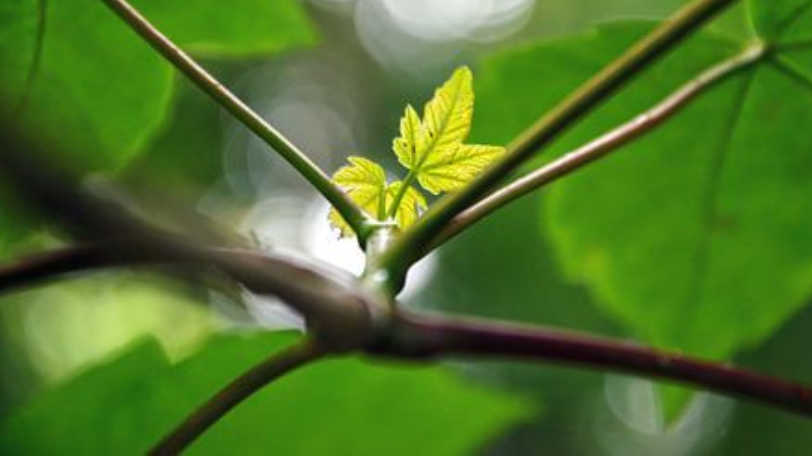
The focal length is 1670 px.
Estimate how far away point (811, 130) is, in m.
0.281
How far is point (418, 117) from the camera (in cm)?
21.3
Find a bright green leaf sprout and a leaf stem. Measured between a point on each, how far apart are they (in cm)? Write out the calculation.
Bright green leaf sprout: at (419, 158), depth ≈ 21.1 cm
Leaf stem: at (201, 76), depth ≈ 20.6 cm
Gap across the image ≈ 2.9 cm
Depth gap = 21.1 − 20.6 = 0.5 cm
Straight-line distance = √(gap across the image² + depth gap²) = √(2.9² + 0.5²) = 2.9 cm
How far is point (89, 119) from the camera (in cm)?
26.9
